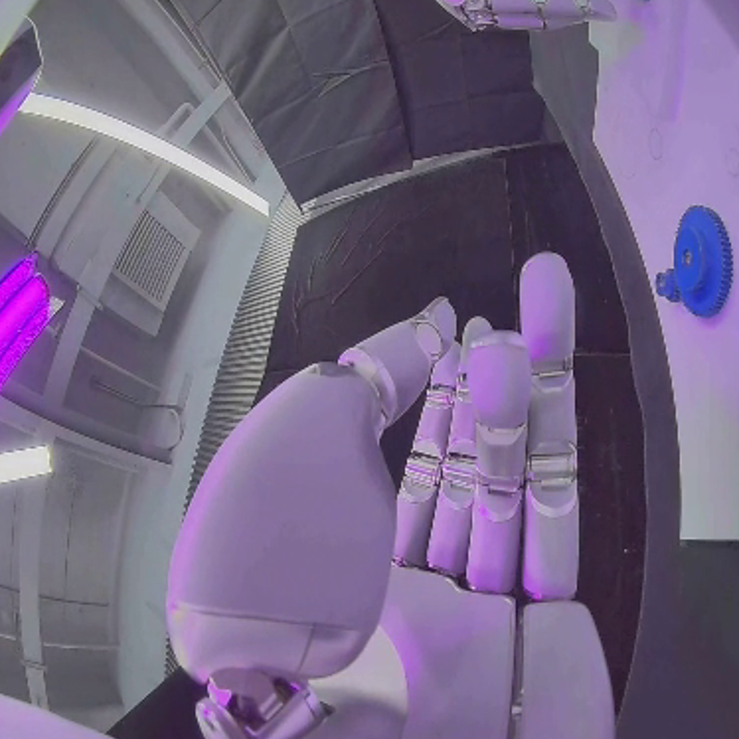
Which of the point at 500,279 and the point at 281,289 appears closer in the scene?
the point at 500,279

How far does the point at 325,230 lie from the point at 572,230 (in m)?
1.058

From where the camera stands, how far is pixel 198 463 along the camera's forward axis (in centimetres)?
111.7

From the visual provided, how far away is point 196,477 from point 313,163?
1310mm

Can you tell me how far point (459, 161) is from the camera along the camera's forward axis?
1046 millimetres

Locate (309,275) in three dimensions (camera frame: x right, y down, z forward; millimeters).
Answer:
(-272, -346, 1194)

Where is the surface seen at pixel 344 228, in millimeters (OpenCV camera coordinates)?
(-115, -530, 1205)

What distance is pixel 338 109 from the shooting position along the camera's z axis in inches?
37.52

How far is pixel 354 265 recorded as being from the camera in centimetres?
107.8

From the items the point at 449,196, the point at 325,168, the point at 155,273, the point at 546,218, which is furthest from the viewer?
the point at 155,273

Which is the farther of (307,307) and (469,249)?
(307,307)

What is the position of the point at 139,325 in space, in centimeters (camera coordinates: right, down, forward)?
(-145.9, -27.2, 135.5)

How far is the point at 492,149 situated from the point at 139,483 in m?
2.384

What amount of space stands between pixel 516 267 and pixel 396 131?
0.705 meters

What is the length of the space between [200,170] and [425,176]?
1.197 meters

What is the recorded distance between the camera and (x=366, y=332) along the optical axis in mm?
922

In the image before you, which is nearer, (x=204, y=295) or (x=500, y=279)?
(x=500, y=279)

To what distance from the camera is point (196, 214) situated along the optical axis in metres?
1.722

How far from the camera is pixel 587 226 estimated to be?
2.291 ft

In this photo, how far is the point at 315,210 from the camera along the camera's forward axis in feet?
4.560

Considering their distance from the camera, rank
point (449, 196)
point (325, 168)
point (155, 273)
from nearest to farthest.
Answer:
point (449, 196) → point (325, 168) → point (155, 273)

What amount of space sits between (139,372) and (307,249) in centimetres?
126.5

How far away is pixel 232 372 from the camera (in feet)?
4.017
